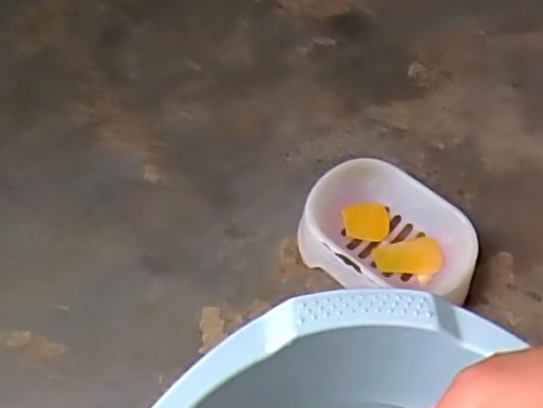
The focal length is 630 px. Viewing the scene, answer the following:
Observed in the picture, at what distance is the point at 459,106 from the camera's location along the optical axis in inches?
27.73

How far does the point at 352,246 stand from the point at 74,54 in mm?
406

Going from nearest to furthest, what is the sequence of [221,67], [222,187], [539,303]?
[539,303] → [222,187] → [221,67]

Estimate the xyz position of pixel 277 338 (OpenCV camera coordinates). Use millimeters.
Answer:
(4, 84, 390)

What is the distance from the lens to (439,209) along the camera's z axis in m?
0.564

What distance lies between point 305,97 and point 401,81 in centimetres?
12.2

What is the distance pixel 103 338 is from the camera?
1.802 ft

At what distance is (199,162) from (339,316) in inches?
12.43

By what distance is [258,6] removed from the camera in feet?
2.607

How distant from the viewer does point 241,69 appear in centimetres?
72.4

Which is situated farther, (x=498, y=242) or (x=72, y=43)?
(x=72, y=43)

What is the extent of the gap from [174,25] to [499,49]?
38.8 cm

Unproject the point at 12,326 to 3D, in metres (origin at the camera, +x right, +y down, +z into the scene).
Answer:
(-0.226, 0.107, 0.557)

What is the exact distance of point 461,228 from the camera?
54.8 centimetres

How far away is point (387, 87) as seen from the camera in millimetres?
721

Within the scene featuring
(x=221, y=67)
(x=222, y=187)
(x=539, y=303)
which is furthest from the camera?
(x=221, y=67)

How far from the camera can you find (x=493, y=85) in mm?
718

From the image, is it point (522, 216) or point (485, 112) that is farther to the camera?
point (485, 112)

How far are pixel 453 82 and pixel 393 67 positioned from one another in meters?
0.073

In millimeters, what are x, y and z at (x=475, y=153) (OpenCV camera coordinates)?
(220, -54, 668)

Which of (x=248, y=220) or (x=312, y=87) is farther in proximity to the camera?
(x=312, y=87)

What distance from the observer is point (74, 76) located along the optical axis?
72.8cm

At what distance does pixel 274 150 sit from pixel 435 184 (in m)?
0.172
